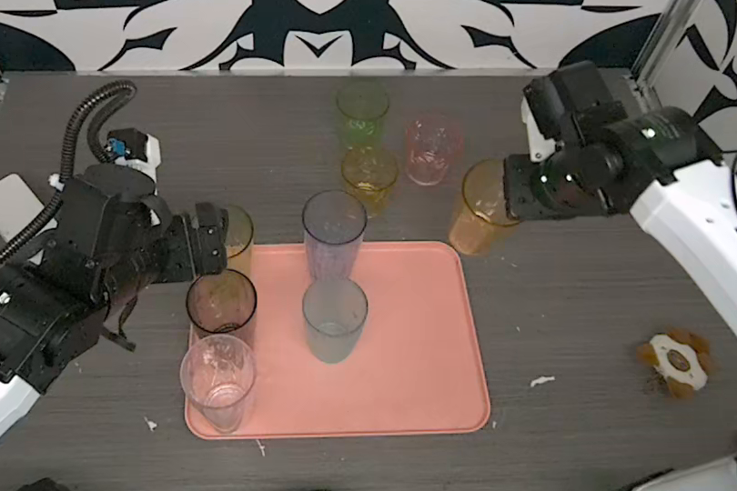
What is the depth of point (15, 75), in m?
1.265
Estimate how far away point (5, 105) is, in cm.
123.9
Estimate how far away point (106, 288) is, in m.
0.538
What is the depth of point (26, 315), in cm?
47.5
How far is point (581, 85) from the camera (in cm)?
60.5
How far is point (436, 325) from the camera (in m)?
0.919
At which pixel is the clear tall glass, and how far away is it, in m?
(218, 370), 0.828 m
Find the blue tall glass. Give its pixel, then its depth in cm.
(334, 230), 86.9 cm
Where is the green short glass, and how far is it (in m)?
(363, 105), 1.077 m
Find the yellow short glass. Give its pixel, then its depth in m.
(358, 173), 1.020 m
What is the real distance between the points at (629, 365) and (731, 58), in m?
0.506
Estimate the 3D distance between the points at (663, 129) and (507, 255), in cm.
49.9
